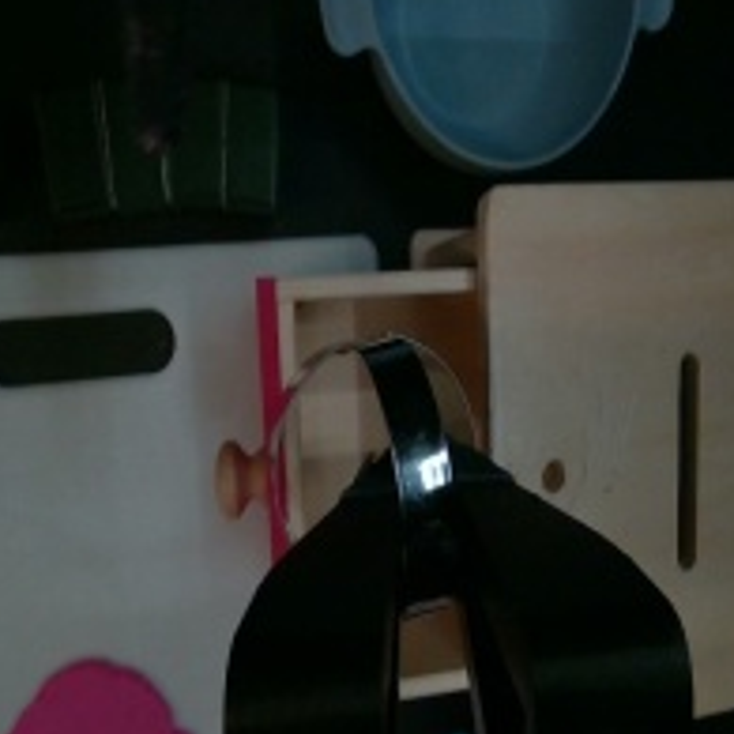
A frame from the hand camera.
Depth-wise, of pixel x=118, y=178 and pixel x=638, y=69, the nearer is pixel x=118, y=178.
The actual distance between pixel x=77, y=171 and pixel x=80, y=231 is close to twenty-six millimetres.
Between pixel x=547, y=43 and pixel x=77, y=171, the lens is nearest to pixel x=77, y=171.
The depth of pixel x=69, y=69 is three hundred five millimetres.
